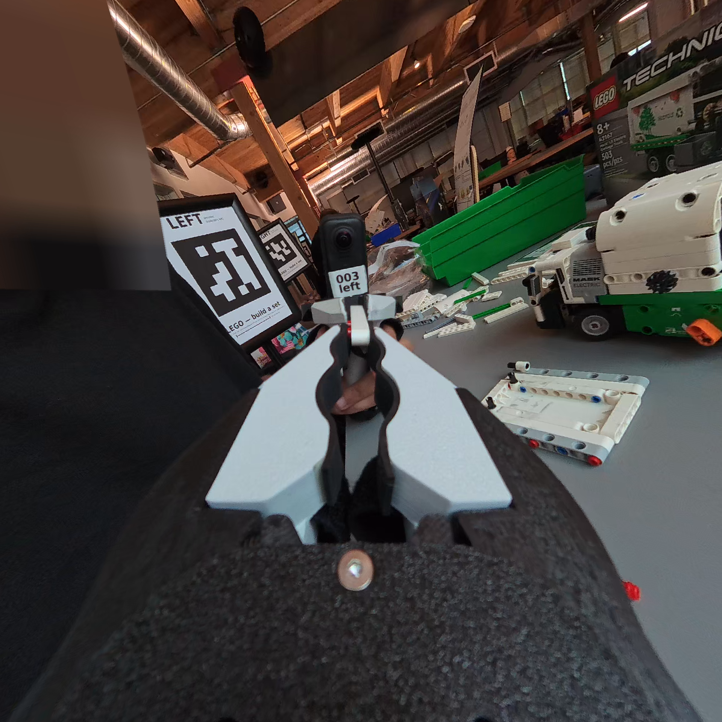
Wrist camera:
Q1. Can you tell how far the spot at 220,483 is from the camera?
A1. About 0.067 m.

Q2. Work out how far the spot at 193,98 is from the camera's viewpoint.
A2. About 2.692 m.

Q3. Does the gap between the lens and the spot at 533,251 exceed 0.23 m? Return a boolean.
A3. True

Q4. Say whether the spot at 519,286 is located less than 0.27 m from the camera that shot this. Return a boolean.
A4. False

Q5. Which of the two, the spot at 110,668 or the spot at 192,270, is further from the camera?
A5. The spot at 192,270.

